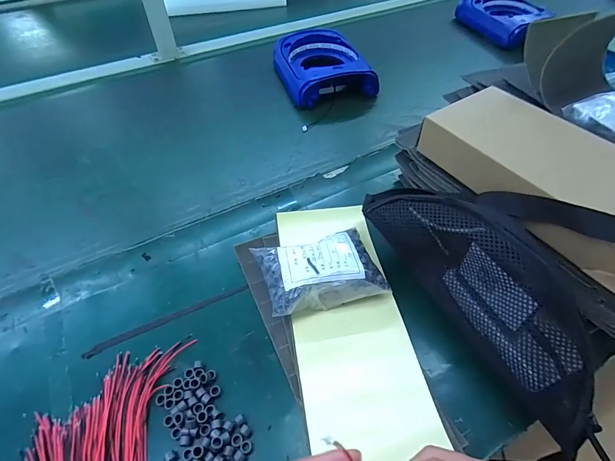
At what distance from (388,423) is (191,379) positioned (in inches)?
7.66

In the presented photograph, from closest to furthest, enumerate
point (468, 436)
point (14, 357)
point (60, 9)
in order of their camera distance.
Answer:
point (468, 436) → point (14, 357) → point (60, 9)

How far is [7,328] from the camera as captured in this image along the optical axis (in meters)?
0.393

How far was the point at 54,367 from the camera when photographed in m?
0.363

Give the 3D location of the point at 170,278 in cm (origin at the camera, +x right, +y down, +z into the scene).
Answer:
(-17.0, 6.0, 43.2)

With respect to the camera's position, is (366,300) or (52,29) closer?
(366,300)

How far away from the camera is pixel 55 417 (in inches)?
13.13

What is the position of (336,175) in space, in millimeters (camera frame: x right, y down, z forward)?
(45, -87, 552)

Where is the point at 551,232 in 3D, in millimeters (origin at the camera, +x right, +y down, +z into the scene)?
(250, 2, 358)

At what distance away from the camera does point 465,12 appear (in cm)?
87.8

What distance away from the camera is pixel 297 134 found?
64.1cm

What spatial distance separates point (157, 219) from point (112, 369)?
213 mm

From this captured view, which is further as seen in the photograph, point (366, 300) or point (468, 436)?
point (366, 300)

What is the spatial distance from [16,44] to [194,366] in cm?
130.1

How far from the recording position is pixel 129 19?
1127 mm

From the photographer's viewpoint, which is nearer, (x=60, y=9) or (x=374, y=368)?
(x=374, y=368)

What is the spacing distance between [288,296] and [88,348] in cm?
22.6

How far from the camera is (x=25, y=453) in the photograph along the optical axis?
0.313 metres

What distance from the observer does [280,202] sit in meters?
0.514

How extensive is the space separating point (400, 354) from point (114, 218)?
42.9 cm

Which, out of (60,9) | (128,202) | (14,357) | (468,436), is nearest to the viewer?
(468,436)

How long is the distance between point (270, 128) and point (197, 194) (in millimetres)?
210

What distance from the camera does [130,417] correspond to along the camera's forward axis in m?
0.328
